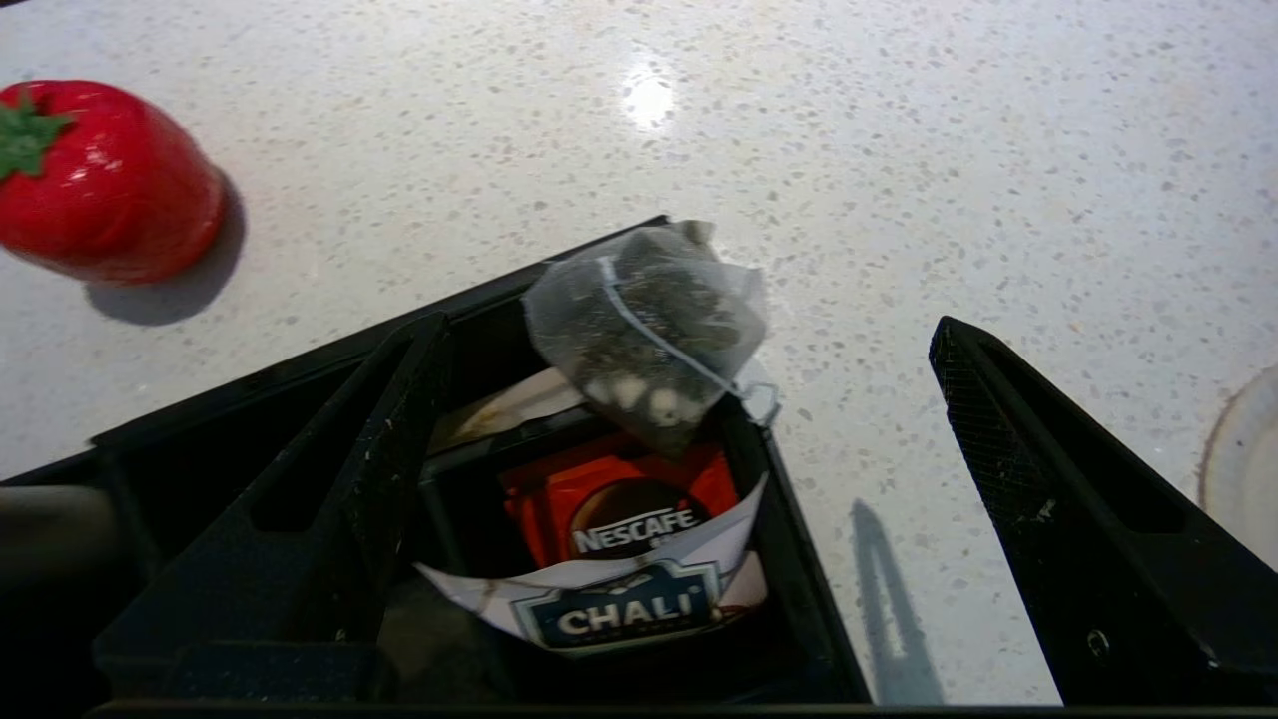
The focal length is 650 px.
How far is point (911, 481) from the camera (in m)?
0.236
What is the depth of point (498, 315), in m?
0.168
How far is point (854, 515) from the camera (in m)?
0.236
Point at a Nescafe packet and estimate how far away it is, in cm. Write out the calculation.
Pixel: (601, 500)
Edge pixels: (520, 529), (726, 462)
Apparent size = sqrt((726 - 520)^2 + (529 - 462)^2) = 217 px
Physical size ≈ 5.7 cm
Distance = focal length * physical size / apparent size = 650 * 5.7 / 217 = 17.1 cm
